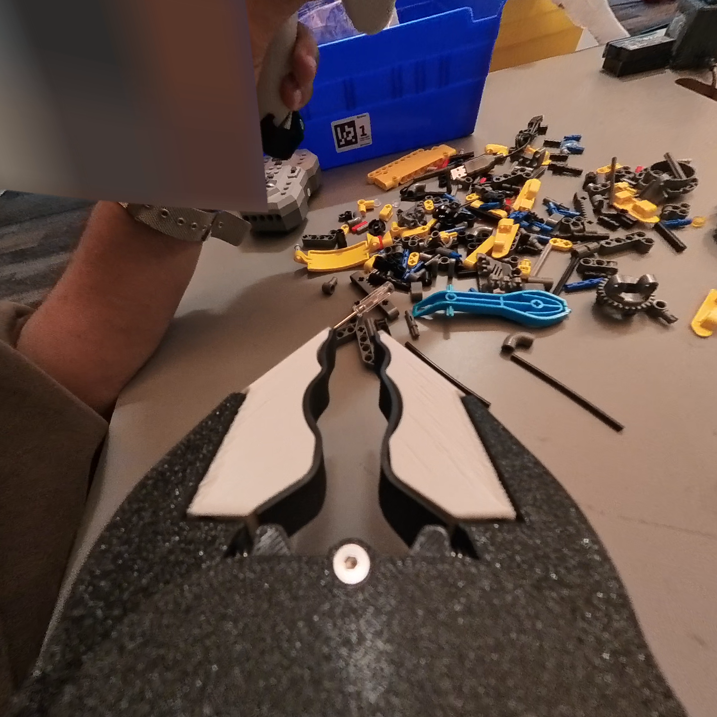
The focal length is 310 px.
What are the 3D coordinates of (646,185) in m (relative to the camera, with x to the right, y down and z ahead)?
(0.227, -0.137, 0.250)

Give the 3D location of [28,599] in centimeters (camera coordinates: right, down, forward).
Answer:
(-15.8, 11.5, 14.9)

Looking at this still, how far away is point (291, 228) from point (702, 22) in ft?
1.60

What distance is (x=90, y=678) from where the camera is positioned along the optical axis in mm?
40

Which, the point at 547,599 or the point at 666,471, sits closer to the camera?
the point at 547,599

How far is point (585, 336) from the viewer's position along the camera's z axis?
19.6 centimetres

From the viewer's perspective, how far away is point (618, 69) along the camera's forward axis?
1.243 feet

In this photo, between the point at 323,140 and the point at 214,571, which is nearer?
the point at 214,571

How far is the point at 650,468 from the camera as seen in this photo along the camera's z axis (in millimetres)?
152

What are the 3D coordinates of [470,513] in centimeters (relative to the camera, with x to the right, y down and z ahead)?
(2.3, 3.1, 6.3)

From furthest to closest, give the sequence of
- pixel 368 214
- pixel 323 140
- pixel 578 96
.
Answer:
pixel 578 96 → pixel 323 140 → pixel 368 214

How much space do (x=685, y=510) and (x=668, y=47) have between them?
1.708 feet

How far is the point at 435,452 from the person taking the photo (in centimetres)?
7.6

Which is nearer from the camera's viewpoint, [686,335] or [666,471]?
[666,471]

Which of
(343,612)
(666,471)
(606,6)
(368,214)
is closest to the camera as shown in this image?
(343,612)

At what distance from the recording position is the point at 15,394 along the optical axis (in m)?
0.17

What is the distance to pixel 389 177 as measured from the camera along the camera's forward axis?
1.054 feet

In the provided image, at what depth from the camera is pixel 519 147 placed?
12.10 inches

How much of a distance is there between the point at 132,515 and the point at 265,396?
4.1 cm

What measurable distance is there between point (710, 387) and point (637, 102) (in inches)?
14.06

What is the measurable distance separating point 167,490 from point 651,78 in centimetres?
59.8

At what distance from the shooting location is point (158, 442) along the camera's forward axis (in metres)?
0.20

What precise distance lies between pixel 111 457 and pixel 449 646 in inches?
9.13
